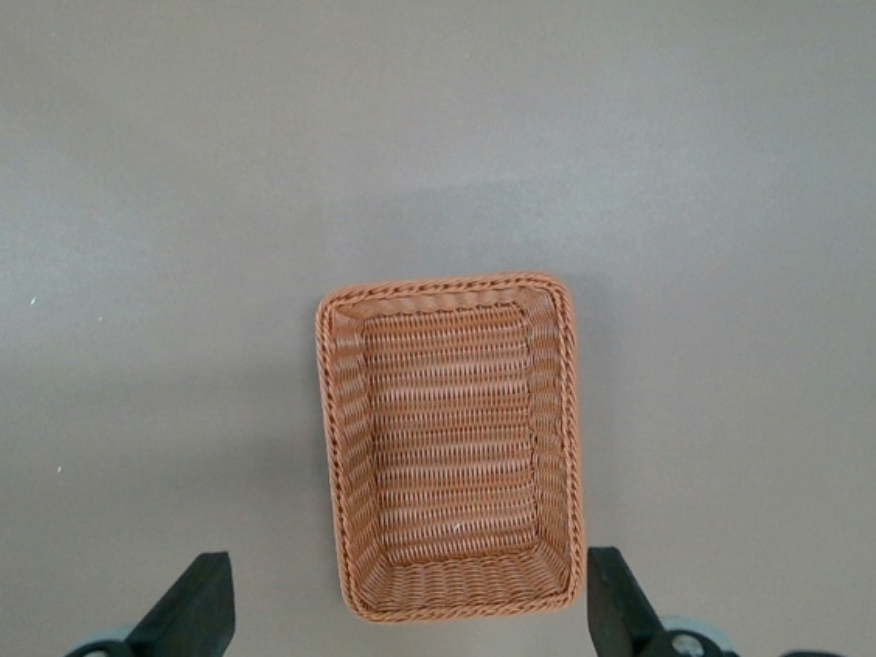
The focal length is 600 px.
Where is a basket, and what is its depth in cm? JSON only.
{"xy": [449, 373], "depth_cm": 63.1}
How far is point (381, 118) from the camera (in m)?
0.602
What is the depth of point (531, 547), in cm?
64.9
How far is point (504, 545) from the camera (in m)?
0.651
